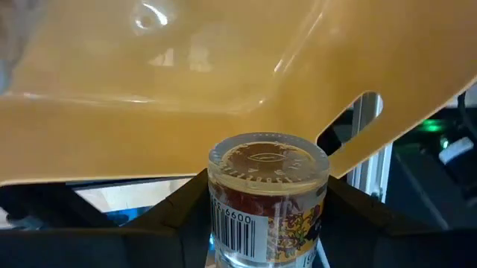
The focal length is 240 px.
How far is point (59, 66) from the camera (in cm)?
13.0
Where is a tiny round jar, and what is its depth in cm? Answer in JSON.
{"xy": [268, 194], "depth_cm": 6.6}
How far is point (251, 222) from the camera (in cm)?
7.0
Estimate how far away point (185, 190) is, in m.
0.08
